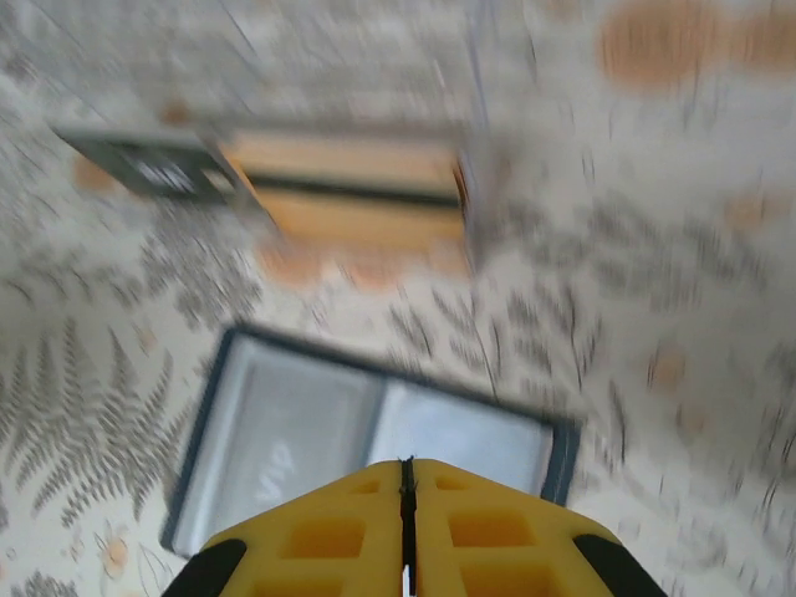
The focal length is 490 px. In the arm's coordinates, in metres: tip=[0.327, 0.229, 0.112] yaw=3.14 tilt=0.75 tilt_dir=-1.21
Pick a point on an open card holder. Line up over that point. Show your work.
Open card holder: pixel (374, 429)
Spot straight below the gripper: (487, 451)
Gap right in the picture ≈ -0.042 m
Gap up in the picture ≈ 0.009 m
Picture right, in the arm's axes = (cos(yaw), sin(yaw)) = (cos(3.14), sin(3.14)) = (-1.000, 0.002)
Picture up, in the arm's axes = (-sin(yaw), cos(yaw)) = (-0.002, -1.000)
Move = gap right × picture right + gap up × picture up = -0.042 × (-1.000, 0.002) + 0.009 × (-0.002, -1.000) = (0.042, -0.009) m
New position = tip + move = (0.327, 0.229) + (0.042, -0.009) = (0.369, 0.220) m
Distance to move = √(0.042² + (-0.009)²) = 0.043 m
Lined up before the move (within 0.02 m)? 0.043 ≥ 0.02, so no
